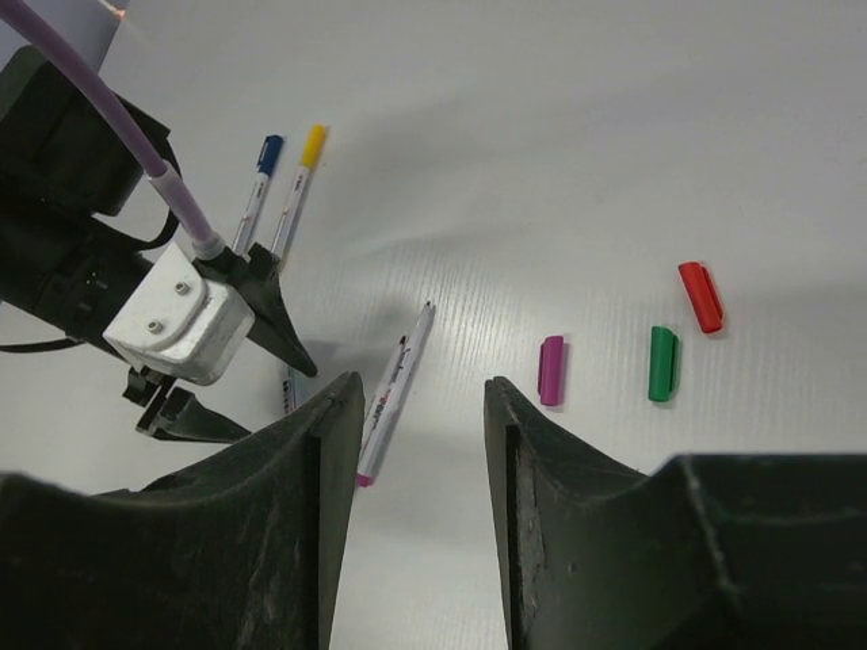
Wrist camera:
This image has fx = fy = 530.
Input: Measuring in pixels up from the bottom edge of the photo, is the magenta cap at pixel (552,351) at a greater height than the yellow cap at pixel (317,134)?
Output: no
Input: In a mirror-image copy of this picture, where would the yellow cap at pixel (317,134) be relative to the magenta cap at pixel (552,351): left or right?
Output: right
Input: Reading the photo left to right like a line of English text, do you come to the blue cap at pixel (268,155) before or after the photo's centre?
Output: before
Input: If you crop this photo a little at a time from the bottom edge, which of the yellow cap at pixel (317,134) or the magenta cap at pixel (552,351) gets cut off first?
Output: the magenta cap
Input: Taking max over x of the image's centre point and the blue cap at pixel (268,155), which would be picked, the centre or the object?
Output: the centre
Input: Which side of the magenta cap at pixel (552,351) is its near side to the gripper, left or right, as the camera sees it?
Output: left
